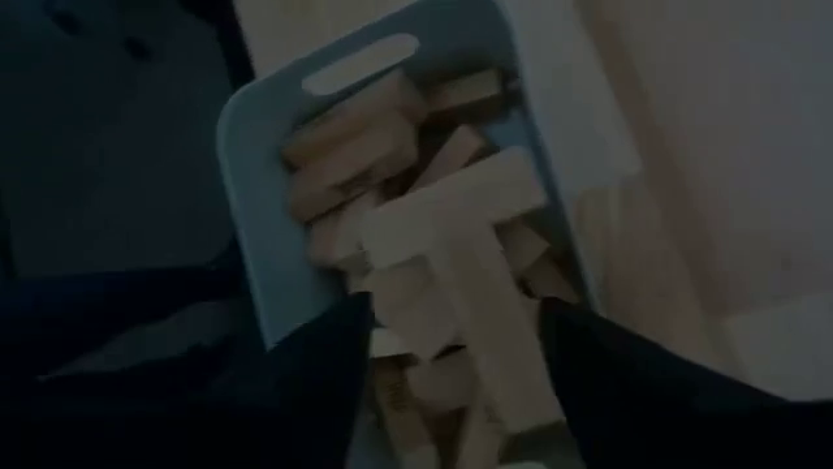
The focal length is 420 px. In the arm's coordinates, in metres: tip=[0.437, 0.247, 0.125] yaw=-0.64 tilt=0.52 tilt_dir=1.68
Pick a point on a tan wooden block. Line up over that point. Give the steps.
Tan wooden block: pixel (392, 95)
Going straight down, the gripper lands at: (507, 284)
Offset right in the picture ~ -0.056 m
Offset up in the picture ~ 0.087 m
Picture right, in the arm's axes = (cos(yaw), sin(yaw)) = (cos(-0.64), sin(-0.64)) = (0.802, -0.597)
Picture up, in the arm's axes = (-sin(yaw), cos(yaw)) = (0.597, 0.802)
Move = offset right * picture right + offset up * picture up = -0.056 * (0.802, -0.597) + 0.087 * (0.597, 0.802) = (0.007, 0.103) m
Target = tip + move = (0.437, 0.247) + (0.007, 0.103) = (0.444, 0.350) m
Distance to move = sqrt(0.007**2 + 0.103**2) = 0.103 m
Lined up before moving (within 0.02 m)? 0.103 >= 0.02, so no
